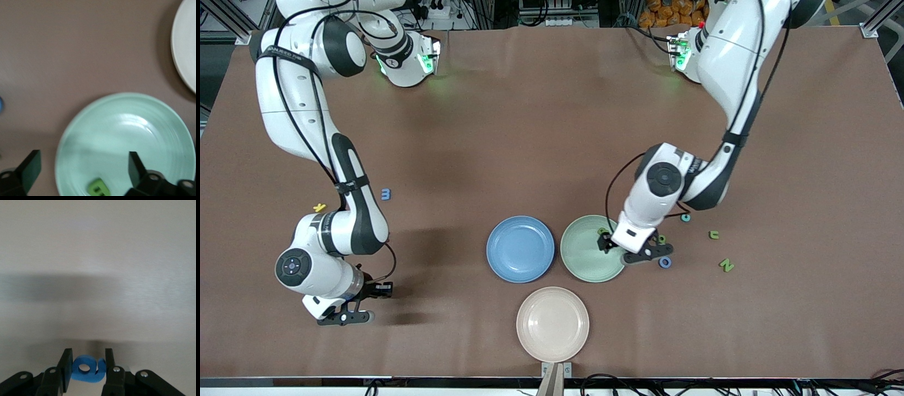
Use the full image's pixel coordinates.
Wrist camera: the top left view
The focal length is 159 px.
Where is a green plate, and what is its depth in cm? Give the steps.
Pixel: (126, 134)
Endpoints: (55, 158), (188, 129)
Size in the image = √((188 - 55)² + (158 - 129)²) = 136 px
True size ≈ 18.5 cm
Depth = focal length × true size / size in the image = 159 × 18.5 / 136 = 21.6 cm
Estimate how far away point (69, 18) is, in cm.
22.7
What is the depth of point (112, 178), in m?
0.226
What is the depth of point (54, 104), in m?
0.223
